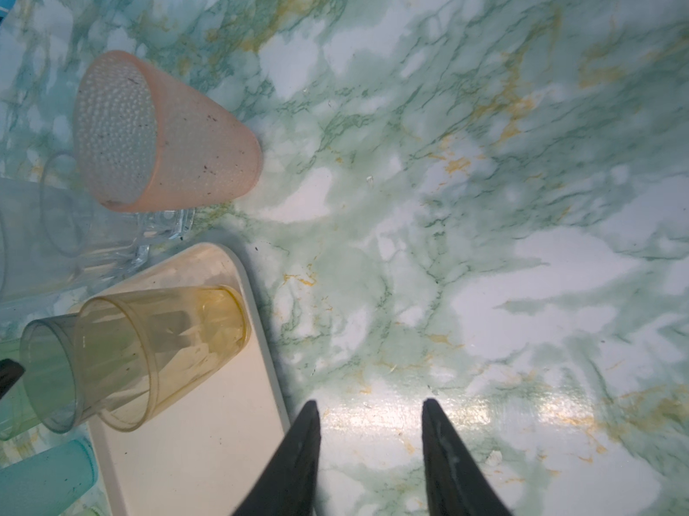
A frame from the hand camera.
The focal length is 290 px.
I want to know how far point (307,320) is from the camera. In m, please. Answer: 0.212m.
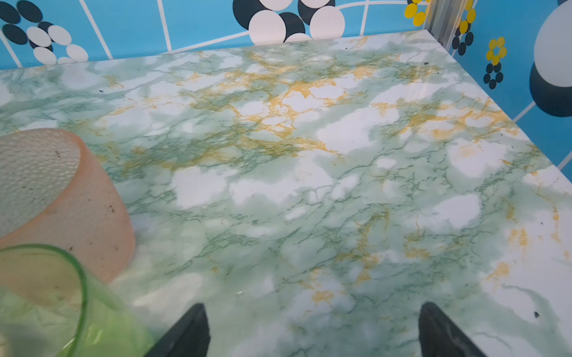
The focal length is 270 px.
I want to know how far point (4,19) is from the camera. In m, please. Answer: 0.376m.
